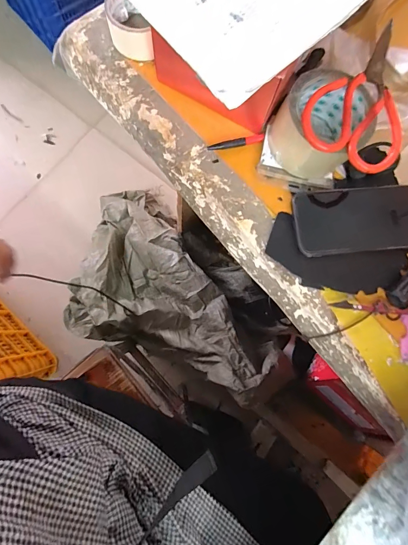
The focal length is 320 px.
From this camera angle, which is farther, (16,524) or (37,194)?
(37,194)

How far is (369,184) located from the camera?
0.387 metres

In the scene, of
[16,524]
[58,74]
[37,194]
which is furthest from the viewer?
[58,74]

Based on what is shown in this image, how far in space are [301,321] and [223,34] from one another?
319mm

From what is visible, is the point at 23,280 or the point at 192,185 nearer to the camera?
the point at 192,185

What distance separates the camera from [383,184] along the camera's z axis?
0.389 m

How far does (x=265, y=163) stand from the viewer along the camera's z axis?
1.270 feet

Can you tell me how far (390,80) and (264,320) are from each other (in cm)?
57.1

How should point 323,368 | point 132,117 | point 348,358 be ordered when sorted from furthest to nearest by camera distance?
point 323,368 > point 132,117 > point 348,358

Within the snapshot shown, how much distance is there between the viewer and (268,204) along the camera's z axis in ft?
1.264

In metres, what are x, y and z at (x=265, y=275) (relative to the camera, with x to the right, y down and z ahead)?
(0.074, 0.003, 0.390)

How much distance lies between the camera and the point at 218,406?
99.3cm

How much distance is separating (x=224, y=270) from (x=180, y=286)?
0.152 m

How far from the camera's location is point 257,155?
1.280 ft

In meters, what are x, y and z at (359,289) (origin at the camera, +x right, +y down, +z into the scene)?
(0.180, 0.020, 0.374)

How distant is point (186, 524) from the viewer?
0.323 meters

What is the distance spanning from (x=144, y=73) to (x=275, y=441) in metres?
0.970

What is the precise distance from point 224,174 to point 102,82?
212 millimetres

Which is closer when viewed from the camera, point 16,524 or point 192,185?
point 16,524

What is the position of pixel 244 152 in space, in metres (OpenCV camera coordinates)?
(0.050, -0.150, 0.392)

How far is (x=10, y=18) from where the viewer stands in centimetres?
125.3

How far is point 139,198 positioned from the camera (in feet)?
3.286

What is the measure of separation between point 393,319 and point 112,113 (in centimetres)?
44.7
